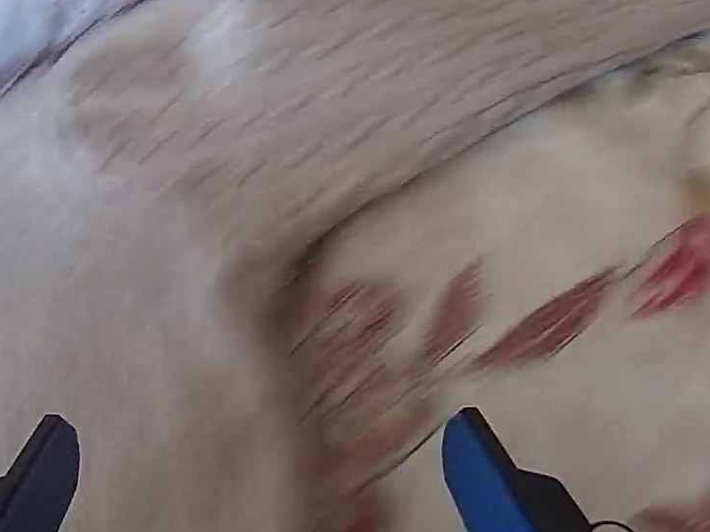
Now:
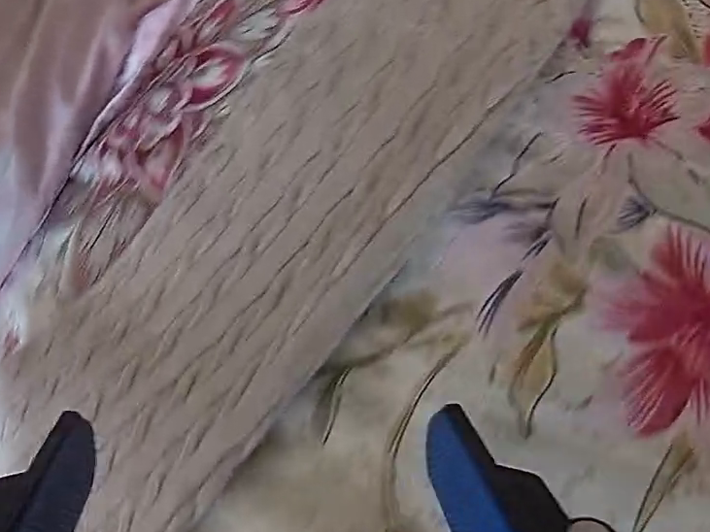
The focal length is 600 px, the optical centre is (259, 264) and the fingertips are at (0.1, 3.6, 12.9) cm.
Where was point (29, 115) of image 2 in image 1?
out of view
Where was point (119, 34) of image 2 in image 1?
out of view
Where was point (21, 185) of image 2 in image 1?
out of view
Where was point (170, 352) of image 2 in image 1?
[493, 10]
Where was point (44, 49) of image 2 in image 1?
out of view
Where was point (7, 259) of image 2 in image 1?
out of view
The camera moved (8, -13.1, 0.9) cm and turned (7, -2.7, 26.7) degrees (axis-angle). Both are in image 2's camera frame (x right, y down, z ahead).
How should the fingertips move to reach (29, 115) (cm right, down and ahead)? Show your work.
Same point in image 1: out of view, so can't triangulate
Depth ≈ 26.4 cm
Right of the camera ≈ -10.9 cm
Down from the camera ≈ -7.1 cm
From the fingertips = (right, down, depth) - fingertips = (-10.9, -7.1, 26.4) - (0.1, 3.6, 12.9) = (-11.0, -10.7, 13.5) cm
Would the fingertips close on that exact spot? no
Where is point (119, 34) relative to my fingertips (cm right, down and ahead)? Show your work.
Same point in image 1: out of view, so can't triangulate
Depth ≈ 28.3 cm
Right of the camera ≈ -7.1 cm
Down from the camera ≈ -11.7 cm
From the fingertips = (right, down, depth) - fingertips = (-7.1, -11.7, 28.3) - (0.1, 3.6, 12.9) = (-7.2, -15.3, 15.4) cm
Would the fingertips close on that exact spot? no
